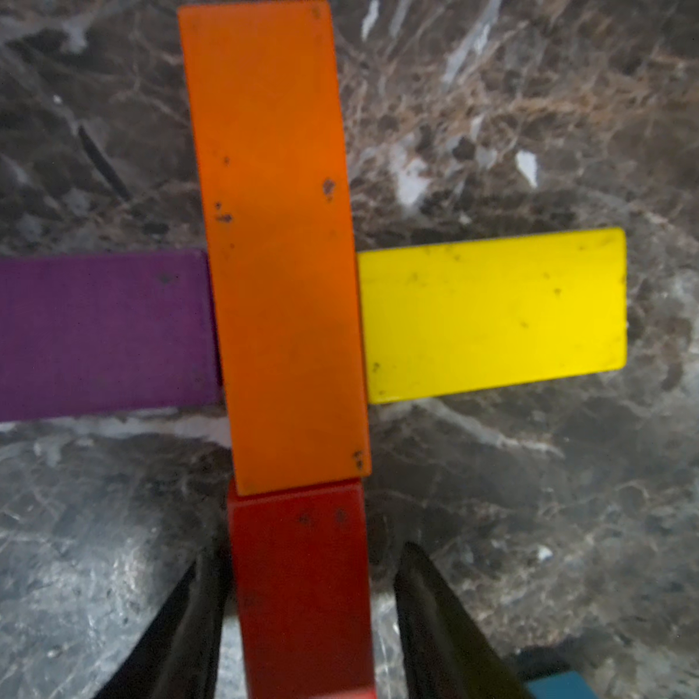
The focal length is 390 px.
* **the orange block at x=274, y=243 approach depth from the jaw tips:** 14 mm
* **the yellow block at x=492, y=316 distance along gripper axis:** 14 mm
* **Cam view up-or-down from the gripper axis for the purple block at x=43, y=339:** Up
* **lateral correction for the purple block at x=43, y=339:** Left
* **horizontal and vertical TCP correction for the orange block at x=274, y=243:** 6 mm left, then 69 mm up
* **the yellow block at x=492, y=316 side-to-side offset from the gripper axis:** 40 mm right
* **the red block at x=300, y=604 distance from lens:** 84 mm
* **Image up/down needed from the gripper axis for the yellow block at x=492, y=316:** Up
